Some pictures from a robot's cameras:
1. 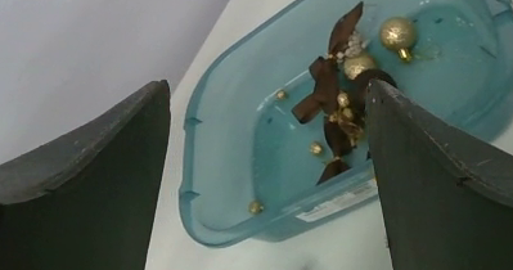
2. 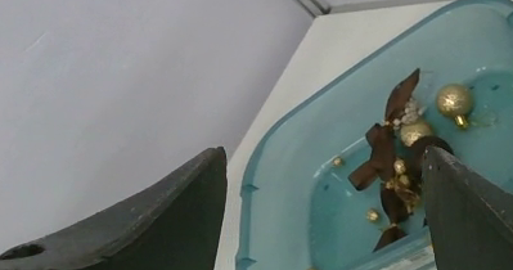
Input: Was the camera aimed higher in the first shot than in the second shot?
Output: No
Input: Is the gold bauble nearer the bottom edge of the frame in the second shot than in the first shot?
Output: Yes
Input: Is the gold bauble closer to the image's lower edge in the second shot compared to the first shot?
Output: Yes
